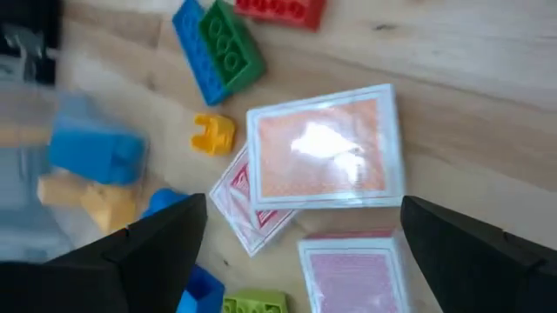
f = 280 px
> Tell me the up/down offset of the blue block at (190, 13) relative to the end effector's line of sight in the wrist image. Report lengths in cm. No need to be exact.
Up: 9 centimetres
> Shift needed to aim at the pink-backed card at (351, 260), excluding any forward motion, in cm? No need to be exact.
Right: 3 centimetres; down: 6 centimetres
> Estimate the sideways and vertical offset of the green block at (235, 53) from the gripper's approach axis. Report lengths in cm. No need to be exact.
Left: 4 centimetres; up: 5 centimetres
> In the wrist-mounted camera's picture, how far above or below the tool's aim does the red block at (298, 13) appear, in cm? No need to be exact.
Up: 8 centimetres
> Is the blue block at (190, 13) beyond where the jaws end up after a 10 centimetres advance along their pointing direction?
Yes
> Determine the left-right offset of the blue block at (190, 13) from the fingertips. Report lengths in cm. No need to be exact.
Left: 9 centimetres
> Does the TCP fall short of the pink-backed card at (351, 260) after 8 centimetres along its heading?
No
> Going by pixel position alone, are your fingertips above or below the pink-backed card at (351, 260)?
Above
